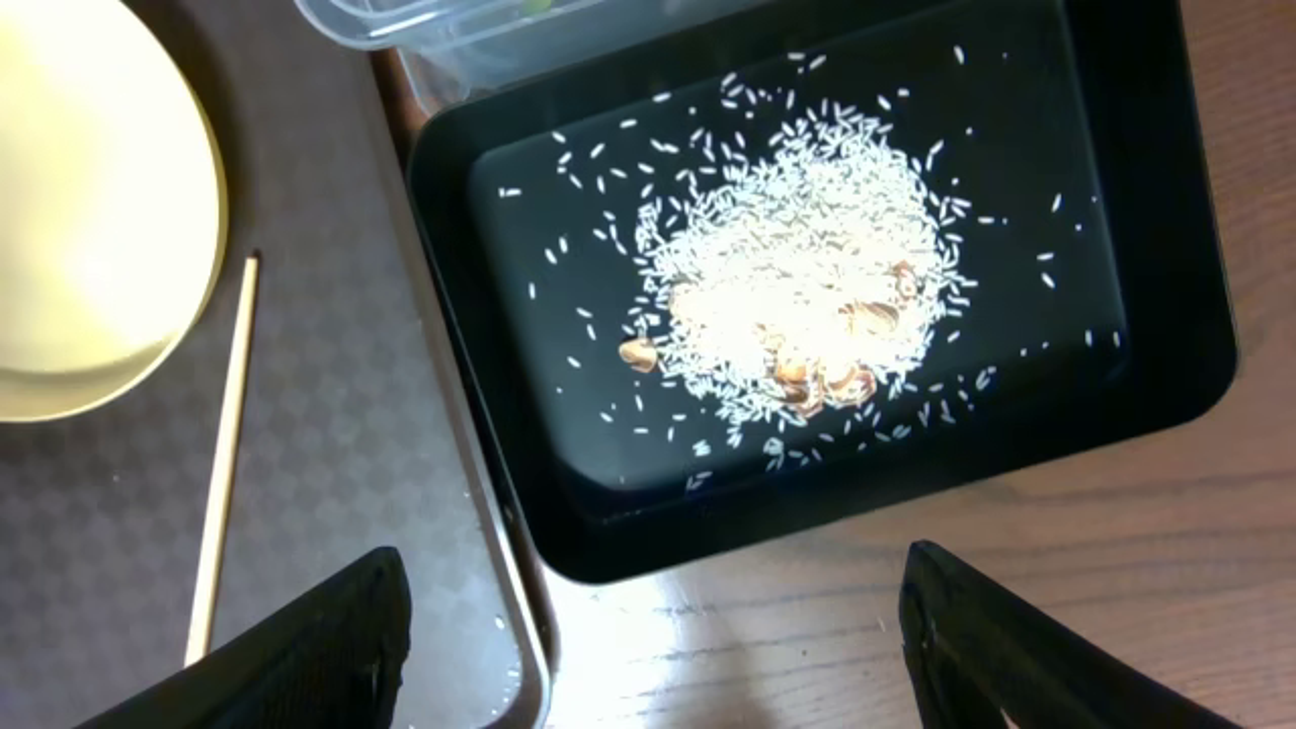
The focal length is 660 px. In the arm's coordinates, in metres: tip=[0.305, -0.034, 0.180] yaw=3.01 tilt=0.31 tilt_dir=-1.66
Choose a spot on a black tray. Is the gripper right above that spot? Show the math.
Black tray: pixel (1060, 110)
Spot straight below the gripper: (649, 392)
Offset right in the image ≈ 0.165 m
Offset up in the image ≈ 0.118 m
Image right, in the arm's axes = (cos(yaw), sin(yaw)) = (cos(3.01), sin(3.01)) = (-0.991, 0.131)
Image up, in the arm's axes = (-sin(yaw), cos(yaw)) = (-0.131, -0.991)
Move = offset right × image right + offset up × image up = 0.165 × (-0.991, 0.131) + 0.118 × (-0.131, -0.991) = (-0.179, -0.095) m
Target = tip + move = (0.305, -0.034) + (-0.179, -0.095) = (0.126, -0.129) m
Distance to move = √((-0.179)² + (-0.095)²) = 0.203 m
Lined up (within 0.02 m)? 0.203 ≥ 0.02, so no
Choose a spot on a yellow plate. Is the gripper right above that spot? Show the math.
Yellow plate: pixel (110, 158)
Spot straight below the gripper: (649, 392)
Offset right in the image ≈ -0.224 m
Offset up in the image ≈ 0.096 m
Image right, in the arm's axes = (cos(yaw), sin(yaw)) = (cos(3.01), sin(3.01)) = (-0.991, 0.131)
Image up, in the arm's axes = (-sin(yaw), cos(yaw)) = (-0.131, -0.991)
Move = offset right × image right + offset up × image up = -0.224 × (-0.991, 0.131) + 0.096 × (-0.131, -0.991) = (0.209, -0.124) m
Target = tip + move = (0.305, -0.034) + (0.209, -0.124) = (0.514, -0.158) m
Distance to move = √(0.209² + (-0.124)²) = 0.243 m
Lined up (within 0.02 m)? 0.243 ≥ 0.02, so no
